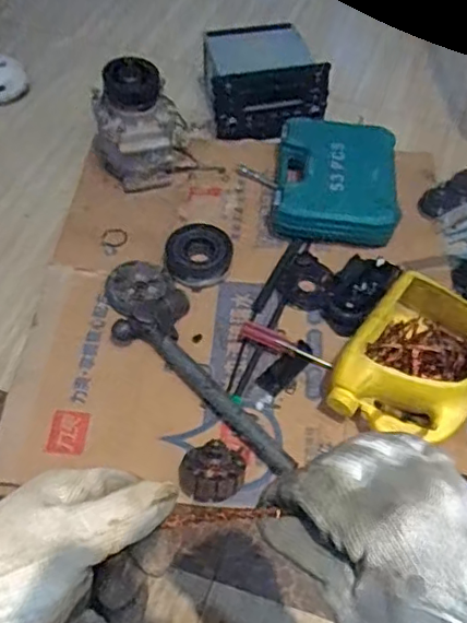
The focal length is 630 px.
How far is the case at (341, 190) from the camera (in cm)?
107.7
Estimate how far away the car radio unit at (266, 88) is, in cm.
119.8
